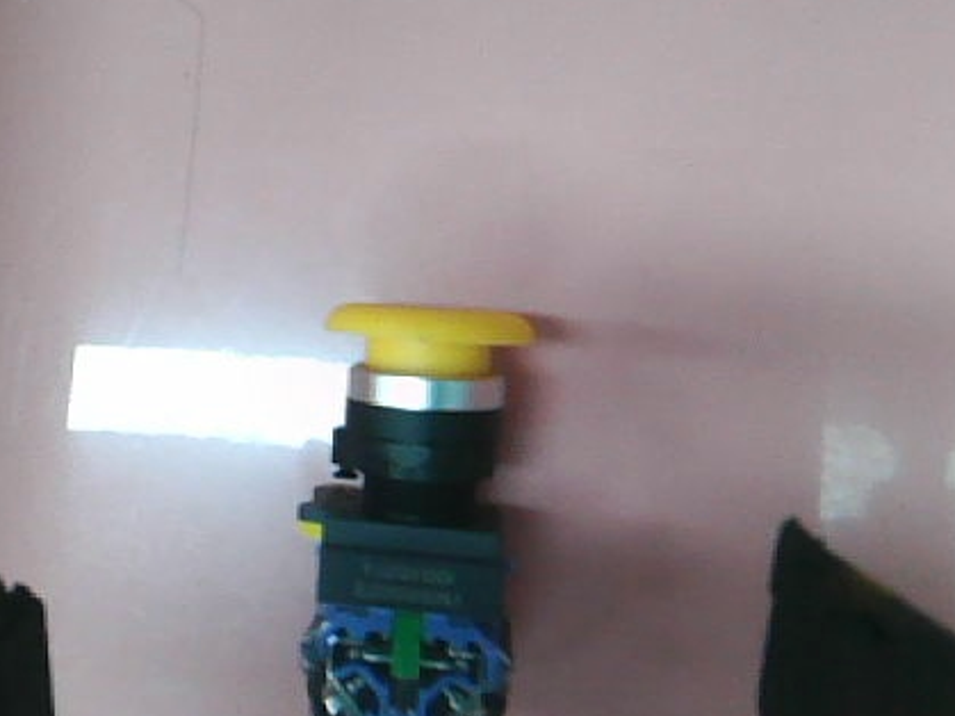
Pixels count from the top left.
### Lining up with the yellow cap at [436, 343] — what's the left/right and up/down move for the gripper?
right: 0.007m, then up: 0.002m

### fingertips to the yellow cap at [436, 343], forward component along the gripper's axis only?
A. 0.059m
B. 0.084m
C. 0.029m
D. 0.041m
B. 0.084m

